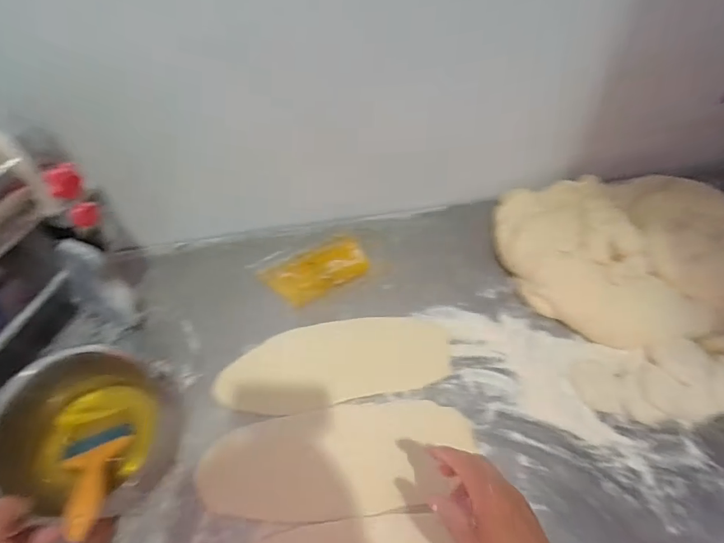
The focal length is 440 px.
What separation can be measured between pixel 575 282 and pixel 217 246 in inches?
23.30

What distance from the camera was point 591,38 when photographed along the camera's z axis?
0.826m

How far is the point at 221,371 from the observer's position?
0.610 meters

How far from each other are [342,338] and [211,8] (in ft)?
2.583

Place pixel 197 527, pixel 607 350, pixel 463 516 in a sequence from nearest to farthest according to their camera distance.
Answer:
pixel 463 516 < pixel 197 527 < pixel 607 350

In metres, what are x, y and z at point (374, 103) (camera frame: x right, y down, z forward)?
(0.027, -0.412, 1.078)

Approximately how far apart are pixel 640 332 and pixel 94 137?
99.8 centimetres

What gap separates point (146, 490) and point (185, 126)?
2.508 ft

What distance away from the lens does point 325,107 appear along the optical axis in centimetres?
107.1

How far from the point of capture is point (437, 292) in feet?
2.531

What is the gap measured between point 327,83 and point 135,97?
45.1 centimetres

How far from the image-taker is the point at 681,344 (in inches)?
26.85

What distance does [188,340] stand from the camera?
0.647 meters

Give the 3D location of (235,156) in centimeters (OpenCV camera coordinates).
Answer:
(-30.8, -27.7, 102.3)

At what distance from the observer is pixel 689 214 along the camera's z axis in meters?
0.765

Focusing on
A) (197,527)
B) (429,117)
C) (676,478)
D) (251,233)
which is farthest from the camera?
(429,117)

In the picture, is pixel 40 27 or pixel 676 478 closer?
pixel 676 478

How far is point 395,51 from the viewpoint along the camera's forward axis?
3.461 feet

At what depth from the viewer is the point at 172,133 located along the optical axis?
0.940 m

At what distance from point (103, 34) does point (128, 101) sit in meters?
0.124

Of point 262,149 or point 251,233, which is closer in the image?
point 251,233

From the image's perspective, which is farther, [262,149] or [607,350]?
[262,149]

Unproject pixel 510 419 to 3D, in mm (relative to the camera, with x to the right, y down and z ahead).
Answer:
(194, 197, 603)
